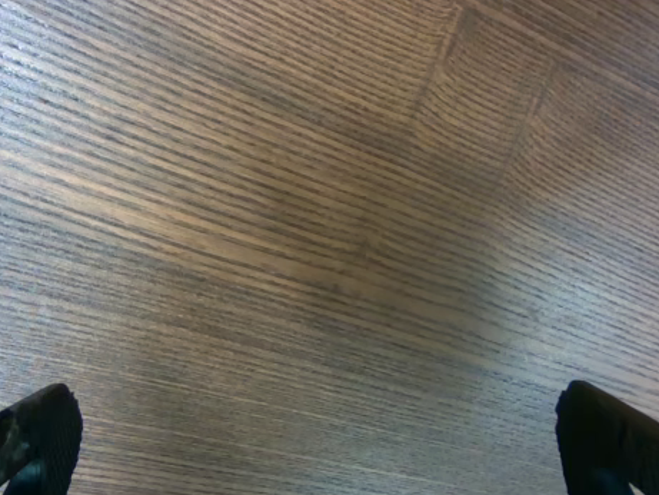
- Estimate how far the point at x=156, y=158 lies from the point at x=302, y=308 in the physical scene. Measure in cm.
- 6.0 centimetres
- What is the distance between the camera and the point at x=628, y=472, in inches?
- 2.8 inches
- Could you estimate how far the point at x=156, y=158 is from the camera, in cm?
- 12.3 centimetres
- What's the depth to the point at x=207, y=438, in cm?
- 14.1 centimetres
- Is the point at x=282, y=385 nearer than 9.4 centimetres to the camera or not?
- no
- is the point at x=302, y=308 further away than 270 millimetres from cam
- no
